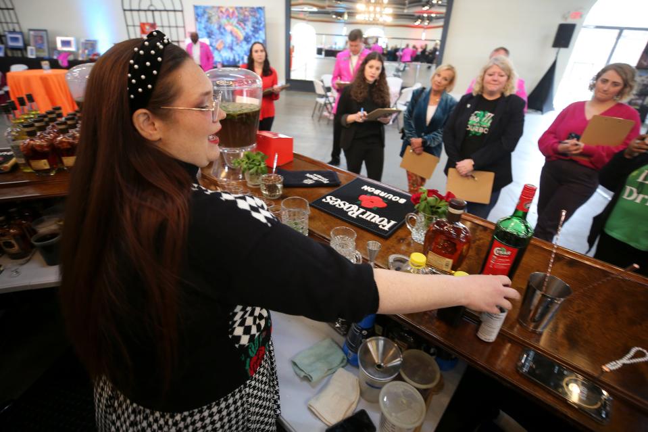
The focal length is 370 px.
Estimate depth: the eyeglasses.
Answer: 78.7 cm
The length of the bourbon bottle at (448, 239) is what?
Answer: 18.6 cm
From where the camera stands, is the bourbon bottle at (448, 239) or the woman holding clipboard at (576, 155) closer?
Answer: The bourbon bottle
